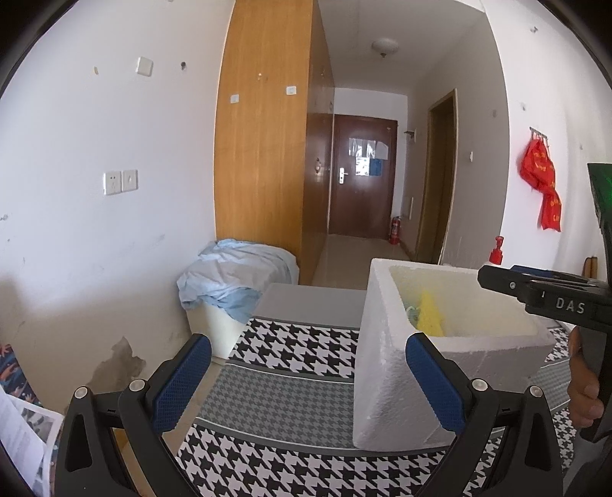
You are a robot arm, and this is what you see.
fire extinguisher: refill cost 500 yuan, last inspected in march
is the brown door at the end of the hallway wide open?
no, it's closed
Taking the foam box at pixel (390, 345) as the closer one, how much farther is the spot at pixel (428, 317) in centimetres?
10.6
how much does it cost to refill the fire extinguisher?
refilling the fire extinguisher costs 500 yuan.
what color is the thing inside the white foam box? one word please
yellow
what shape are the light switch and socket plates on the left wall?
roughly square
